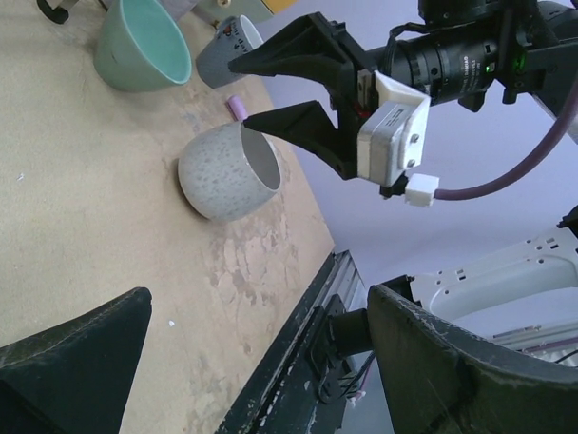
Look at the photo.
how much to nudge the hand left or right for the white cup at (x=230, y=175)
3.5 centimeters left
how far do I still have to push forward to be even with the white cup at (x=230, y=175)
18.8 centimeters
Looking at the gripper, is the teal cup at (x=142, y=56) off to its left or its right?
Left
